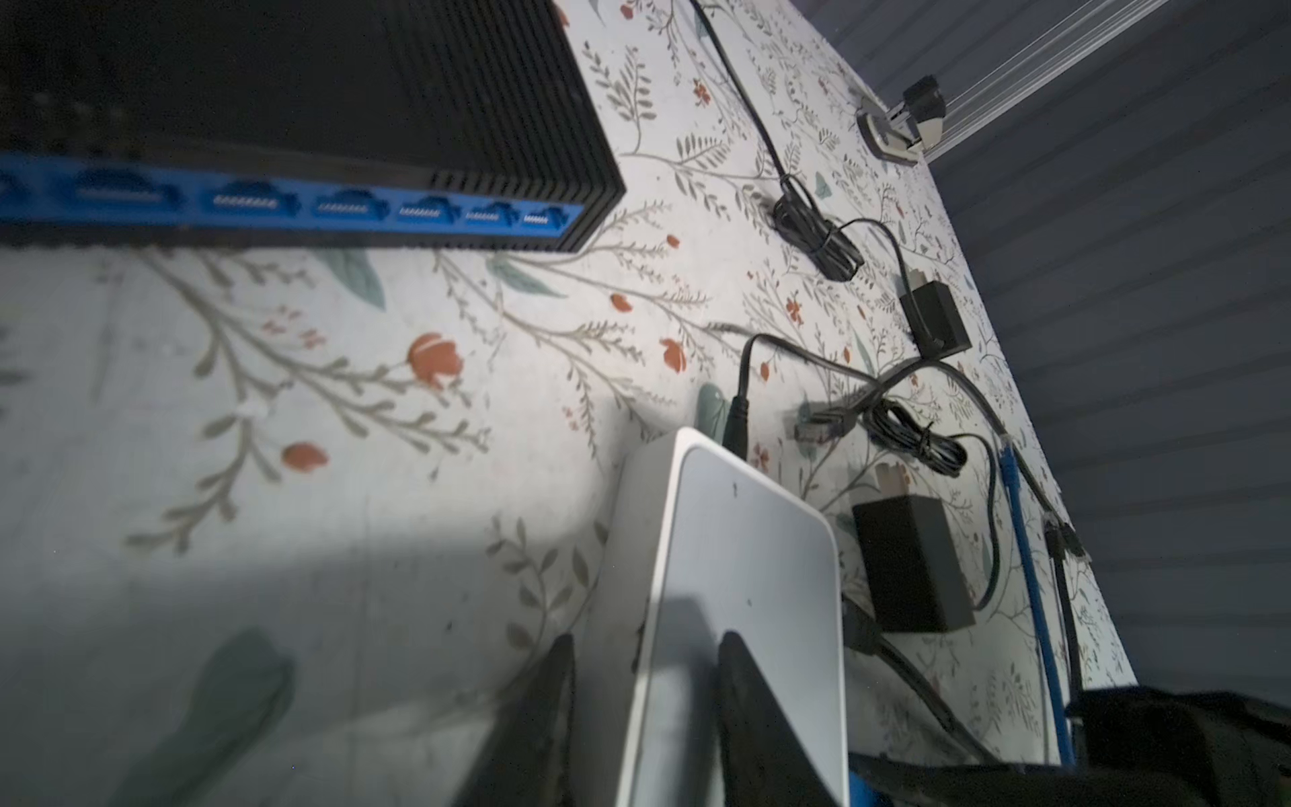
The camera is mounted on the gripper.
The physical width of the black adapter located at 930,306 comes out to 3.5 centimeters.
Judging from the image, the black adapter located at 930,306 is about 5.2 centimeters long.
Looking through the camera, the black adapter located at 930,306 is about 33.0 centimeters away.
